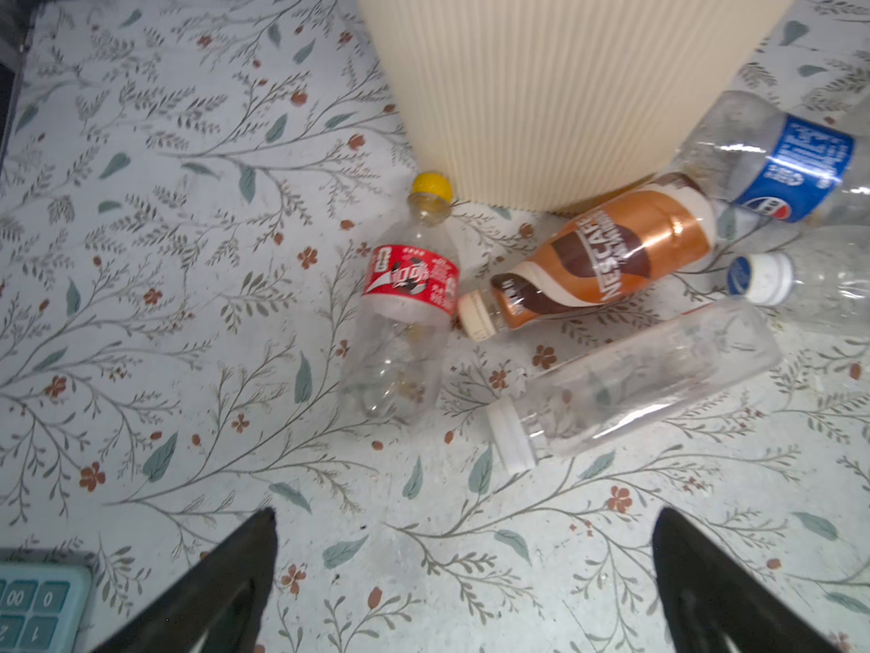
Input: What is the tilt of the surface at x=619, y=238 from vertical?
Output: 78°
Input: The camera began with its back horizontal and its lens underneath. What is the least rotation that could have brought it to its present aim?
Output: 17°
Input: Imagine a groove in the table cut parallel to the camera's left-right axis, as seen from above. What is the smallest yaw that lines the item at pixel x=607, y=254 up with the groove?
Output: 20°
